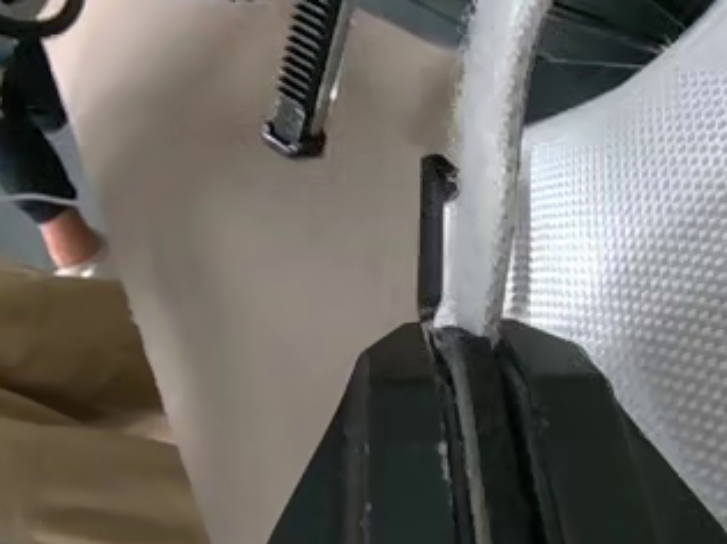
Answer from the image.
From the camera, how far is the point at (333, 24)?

19.0cm

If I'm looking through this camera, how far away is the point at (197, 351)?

29.0cm

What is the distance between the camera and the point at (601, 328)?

12.0cm

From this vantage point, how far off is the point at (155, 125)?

33.0cm

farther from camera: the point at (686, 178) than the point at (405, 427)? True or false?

true

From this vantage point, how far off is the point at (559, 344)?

8.6cm

